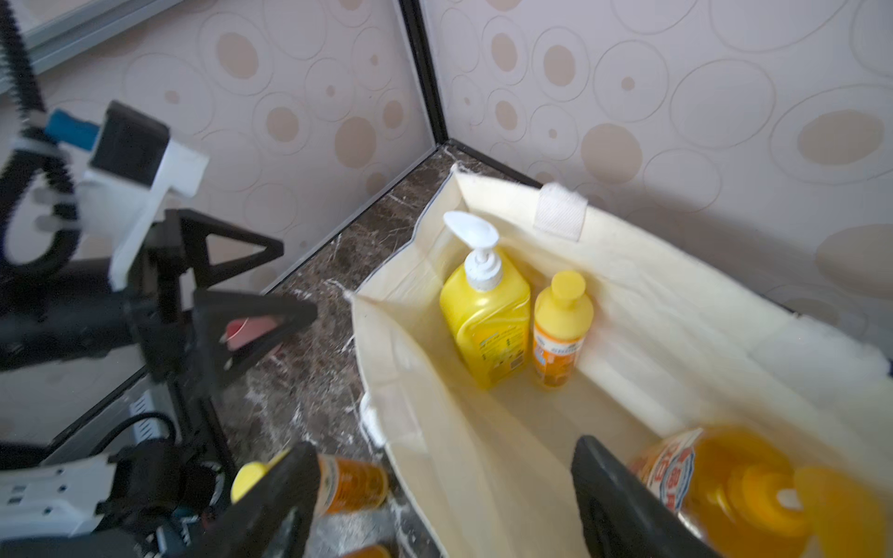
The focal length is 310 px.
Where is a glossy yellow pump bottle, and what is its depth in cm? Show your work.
Location: (485, 295)
Opposite edges: (440, 300), (529, 300)
Apparent size = 529 - 440 = 89 px
True size ≈ 9.4 cm
Distance = focal length · true size / apparent size = 310 · 9.4 / 89 = 32.7 cm
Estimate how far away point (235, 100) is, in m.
0.514
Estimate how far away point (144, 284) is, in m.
0.183
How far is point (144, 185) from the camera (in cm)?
17.3
